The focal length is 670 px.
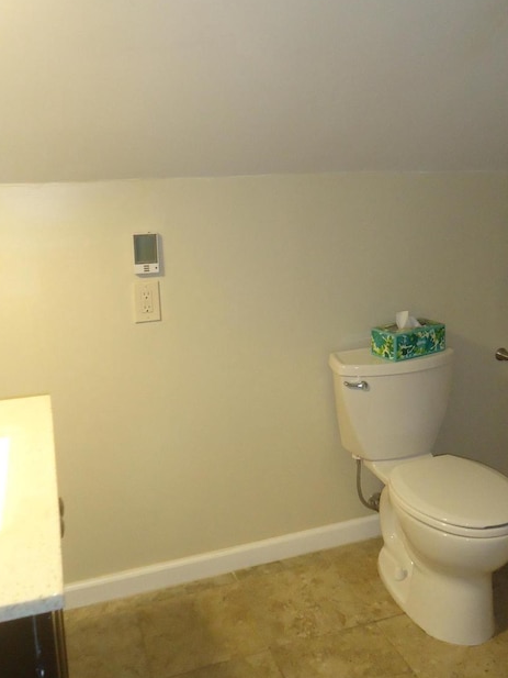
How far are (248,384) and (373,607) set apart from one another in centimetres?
83

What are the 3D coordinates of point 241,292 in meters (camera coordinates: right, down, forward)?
(-0.04, -0.15, 2.23)

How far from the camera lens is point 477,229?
2.45 metres

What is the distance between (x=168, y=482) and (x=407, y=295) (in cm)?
107

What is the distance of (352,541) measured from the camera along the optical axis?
102 inches

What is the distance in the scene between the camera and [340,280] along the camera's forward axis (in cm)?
233

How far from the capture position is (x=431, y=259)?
95.4 inches

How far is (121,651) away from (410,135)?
5.98 ft

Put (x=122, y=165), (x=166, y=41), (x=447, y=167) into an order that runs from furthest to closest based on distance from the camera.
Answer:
(x=447, y=167)
(x=122, y=165)
(x=166, y=41)

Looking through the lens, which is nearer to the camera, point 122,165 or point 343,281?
point 122,165

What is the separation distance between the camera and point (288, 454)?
7.99 ft

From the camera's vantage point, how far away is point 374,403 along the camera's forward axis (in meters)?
2.26

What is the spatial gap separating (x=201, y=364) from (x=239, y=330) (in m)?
0.17

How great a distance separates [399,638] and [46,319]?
1.45 m

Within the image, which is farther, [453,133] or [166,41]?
[453,133]

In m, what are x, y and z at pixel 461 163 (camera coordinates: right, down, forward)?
(0.74, -0.62, 2.32)

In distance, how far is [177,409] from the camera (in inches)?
89.2

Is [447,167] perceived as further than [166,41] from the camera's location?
Yes

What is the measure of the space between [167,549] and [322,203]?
129 centimetres

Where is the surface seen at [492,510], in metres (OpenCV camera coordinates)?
(0.68, 0.49, 1.93)

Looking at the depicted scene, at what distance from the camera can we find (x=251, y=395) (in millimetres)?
2341

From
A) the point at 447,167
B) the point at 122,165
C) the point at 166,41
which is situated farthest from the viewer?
the point at 447,167

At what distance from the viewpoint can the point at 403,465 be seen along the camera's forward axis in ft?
7.31
